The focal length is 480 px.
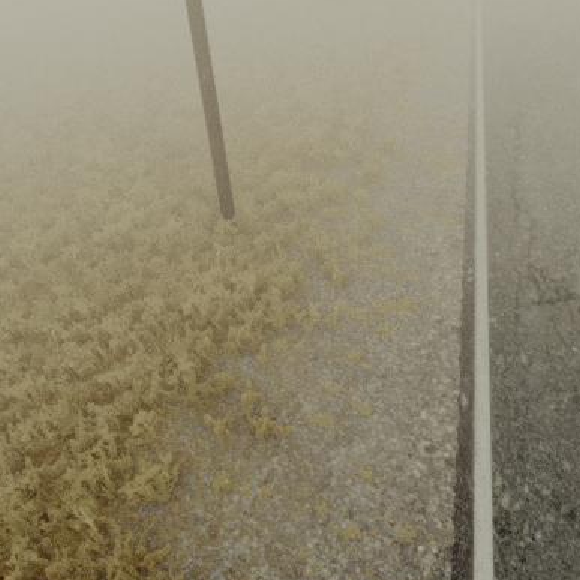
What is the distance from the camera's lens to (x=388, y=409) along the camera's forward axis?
665cm

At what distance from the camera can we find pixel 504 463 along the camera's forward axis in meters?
5.92

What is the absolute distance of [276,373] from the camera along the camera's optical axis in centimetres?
712

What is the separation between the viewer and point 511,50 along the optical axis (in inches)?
650

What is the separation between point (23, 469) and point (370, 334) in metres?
5.14

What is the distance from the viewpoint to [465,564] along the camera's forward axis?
5.21 metres

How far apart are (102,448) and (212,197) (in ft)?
21.1

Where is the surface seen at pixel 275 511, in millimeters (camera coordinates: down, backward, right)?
(2502, -5677, -213)

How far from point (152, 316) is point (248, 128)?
22.8ft

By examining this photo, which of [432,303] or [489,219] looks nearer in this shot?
[432,303]

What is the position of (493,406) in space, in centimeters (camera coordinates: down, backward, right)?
(142, -647, 247)

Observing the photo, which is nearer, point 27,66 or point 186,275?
point 186,275

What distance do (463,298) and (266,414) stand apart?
151 inches

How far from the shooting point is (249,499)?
19.0 feet

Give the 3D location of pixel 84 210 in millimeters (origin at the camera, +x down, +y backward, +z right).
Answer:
(-1837, -10365, -4725)

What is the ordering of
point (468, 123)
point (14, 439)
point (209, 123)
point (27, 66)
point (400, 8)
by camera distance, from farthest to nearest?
point (400, 8) > point (27, 66) > point (468, 123) > point (209, 123) > point (14, 439)

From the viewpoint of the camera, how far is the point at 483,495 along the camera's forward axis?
5.67 metres

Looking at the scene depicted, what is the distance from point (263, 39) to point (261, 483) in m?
18.9

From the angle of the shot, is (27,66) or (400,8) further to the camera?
(400,8)

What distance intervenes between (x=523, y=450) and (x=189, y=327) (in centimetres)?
498

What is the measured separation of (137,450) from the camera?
6.41 m

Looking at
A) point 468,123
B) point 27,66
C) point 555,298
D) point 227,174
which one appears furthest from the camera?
point 27,66

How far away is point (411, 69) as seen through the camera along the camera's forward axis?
15.9m
